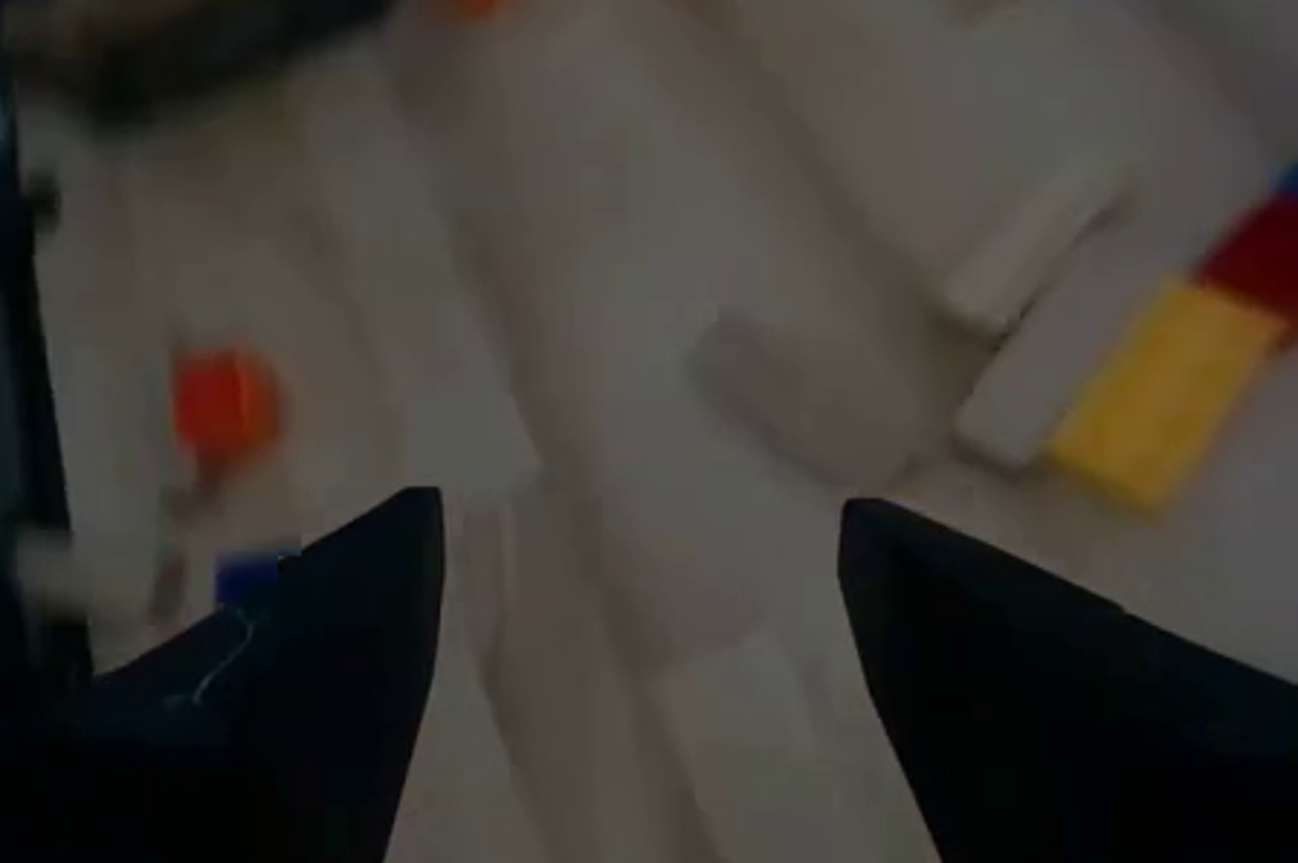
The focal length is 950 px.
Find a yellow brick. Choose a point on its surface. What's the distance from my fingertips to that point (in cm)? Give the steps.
Where the fingertips would meet: pixel (654, 525), depth ≈ 10.9 cm
Yellow brick: pixel (1131, 435), depth ≈ 25.9 cm
Ahead = object depth − fingertip depth = 25.9 − 10.9 = 15.0 cm
Right of the fingertips ≈ 14.7 cm
Down from the fingertips ≈ 0.1 cm
Straight-line distance = √(ahead² + right² + down²) = √(15.0² + 14.7² + 0.1²) = 21.0 cm
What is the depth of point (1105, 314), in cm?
27.7
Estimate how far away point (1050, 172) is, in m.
0.301
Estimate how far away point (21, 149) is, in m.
0.489
